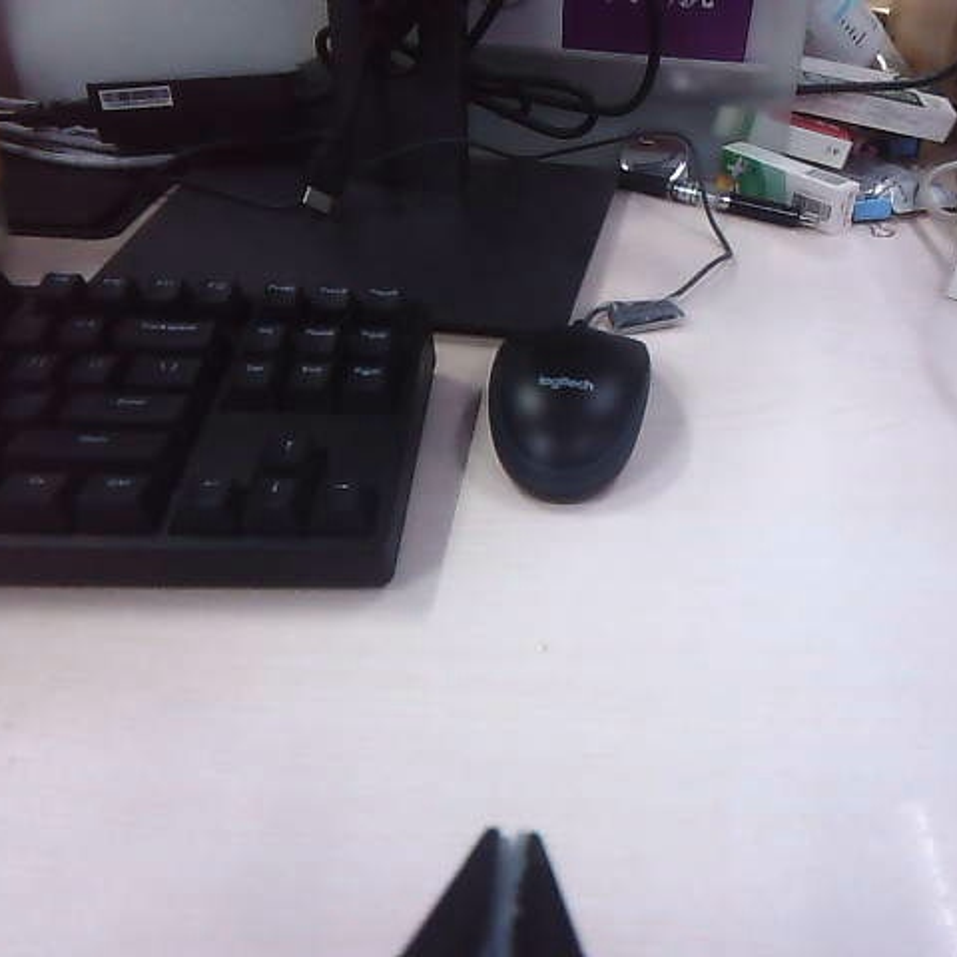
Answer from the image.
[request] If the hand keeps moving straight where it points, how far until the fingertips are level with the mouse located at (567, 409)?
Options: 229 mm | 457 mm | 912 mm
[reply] 229 mm
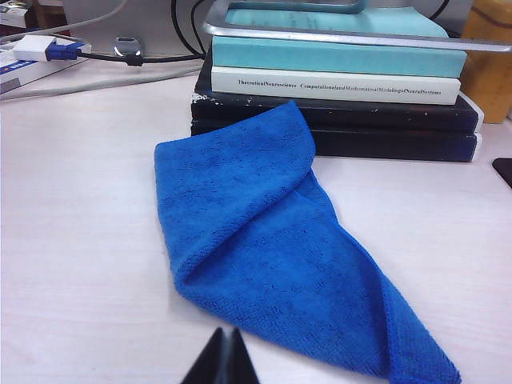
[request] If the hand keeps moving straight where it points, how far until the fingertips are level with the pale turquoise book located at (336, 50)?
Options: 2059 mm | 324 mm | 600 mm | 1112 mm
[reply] 324 mm
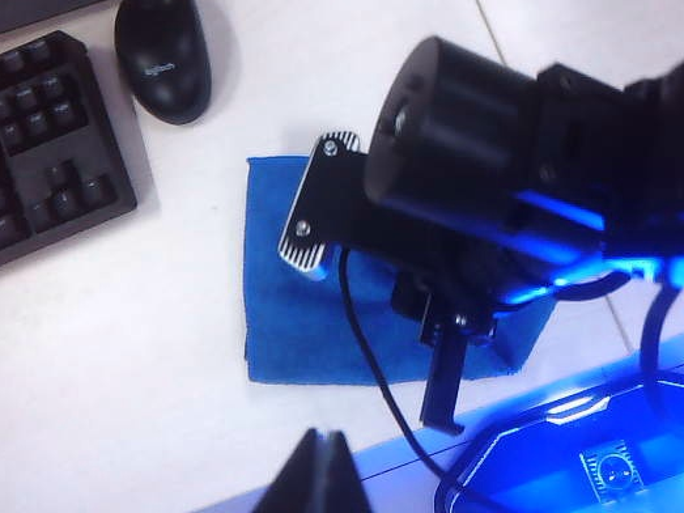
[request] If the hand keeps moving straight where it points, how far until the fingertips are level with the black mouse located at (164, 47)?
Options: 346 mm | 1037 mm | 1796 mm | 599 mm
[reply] 346 mm
